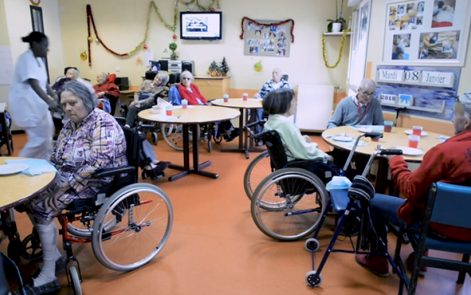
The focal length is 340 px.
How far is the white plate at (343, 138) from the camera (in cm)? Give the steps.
Edges: (331, 137), (354, 139)
Actual size ≈ 17.2 cm
Size in the image = sqrt((354 - 331)^2 + (139 - 137)^2) = 23 px
Distance = focal length * actual size / size in the image = 340 * 17.2 / 23 = 254.3 cm
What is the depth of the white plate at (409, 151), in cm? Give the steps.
Edges: (395, 148), (423, 151)
Actual size ≈ 18.3 cm
Size in the image = sqrt((423 - 395)^2 + (151 - 148)^2) = 28 px
Distance = focal length * actual size / size in the image = 340 * 18.3 / 28 = 222.2 cm
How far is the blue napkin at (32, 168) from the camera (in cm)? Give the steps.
Edges: (6, 163), (50, 163)
Actual size ≈ 22.7 cm
Size in the image = 50 - 6 = 44 px
Distance = focal length * actual size / size in the image = 340 * 22.7 / 44 = 175.4 cm
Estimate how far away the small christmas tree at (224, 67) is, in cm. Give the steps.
Edges: (223, 56), (224, 76)
Actual size ≈ 35.8 cm
Size in the image = sqrt((224 - 223)^2 + (76 - 56)^2) = 20 px
Distance = focal length * actual size / size in the image = 340 * 35.8 / 20 = 608.6 cm
